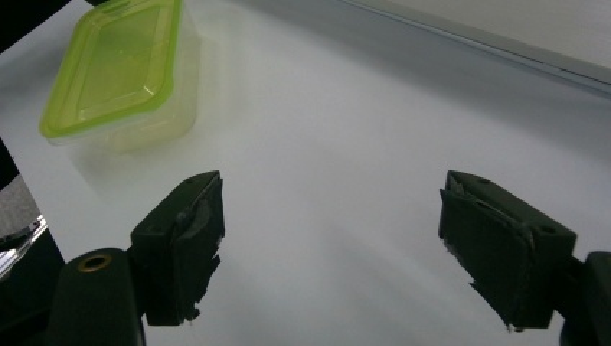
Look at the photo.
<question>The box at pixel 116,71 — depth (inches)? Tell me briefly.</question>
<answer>About 9.8 inches.</answer>
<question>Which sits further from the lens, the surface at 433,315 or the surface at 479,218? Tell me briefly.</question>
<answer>Looks like the surface at 433,315.</answer>
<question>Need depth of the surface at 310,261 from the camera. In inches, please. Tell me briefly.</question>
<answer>It's about 7.2 inches away.</answer>
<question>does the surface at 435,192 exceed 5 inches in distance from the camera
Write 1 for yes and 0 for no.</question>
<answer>1</answer>
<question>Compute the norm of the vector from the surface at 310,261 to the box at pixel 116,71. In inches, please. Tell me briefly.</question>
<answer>It's about 8.5 inches.</answer>
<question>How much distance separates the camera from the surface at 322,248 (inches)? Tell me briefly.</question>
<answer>The depth is 7.3 inches.</answer>
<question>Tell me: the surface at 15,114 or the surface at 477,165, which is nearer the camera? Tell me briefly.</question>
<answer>The surface at 477,165, by the look of it.</answer>
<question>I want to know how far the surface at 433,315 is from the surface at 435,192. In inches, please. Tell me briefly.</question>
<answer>About 2.6 inches apart.</answer>
